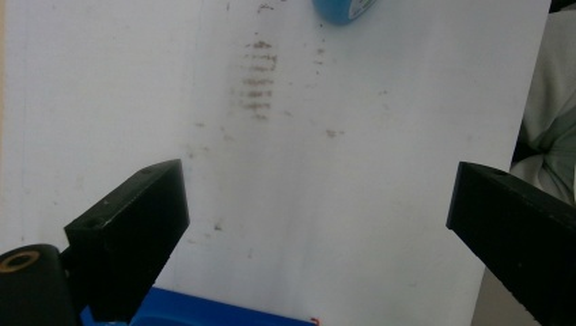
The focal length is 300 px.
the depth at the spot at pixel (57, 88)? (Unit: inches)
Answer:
11.6
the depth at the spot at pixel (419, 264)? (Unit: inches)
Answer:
10.8
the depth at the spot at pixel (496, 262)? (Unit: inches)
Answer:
2.9
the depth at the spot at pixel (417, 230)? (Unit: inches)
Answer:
10.6
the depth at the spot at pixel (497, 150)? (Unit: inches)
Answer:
10.1
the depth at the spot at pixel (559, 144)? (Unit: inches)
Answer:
15.6
